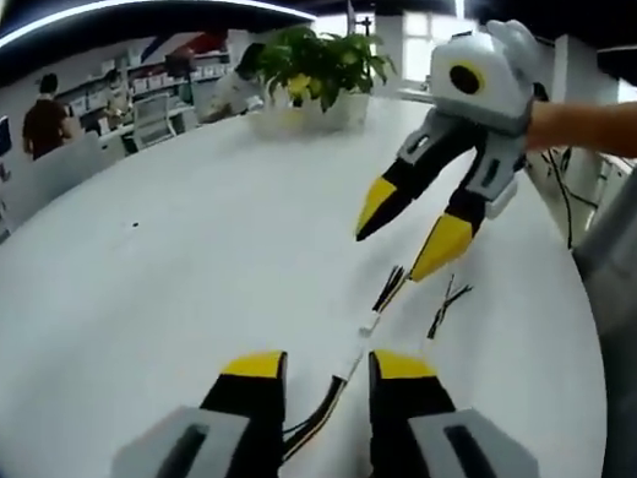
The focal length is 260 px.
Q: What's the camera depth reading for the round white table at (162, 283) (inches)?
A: 8.9
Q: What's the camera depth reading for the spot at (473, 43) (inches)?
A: 4.3
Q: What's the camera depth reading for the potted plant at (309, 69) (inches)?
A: 21.4
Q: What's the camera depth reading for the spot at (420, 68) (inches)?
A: 145.9
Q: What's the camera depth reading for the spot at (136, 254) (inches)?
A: 10.5
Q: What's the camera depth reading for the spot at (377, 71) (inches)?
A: 23.2
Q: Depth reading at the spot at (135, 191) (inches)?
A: 17.1
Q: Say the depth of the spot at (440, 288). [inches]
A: 8.2
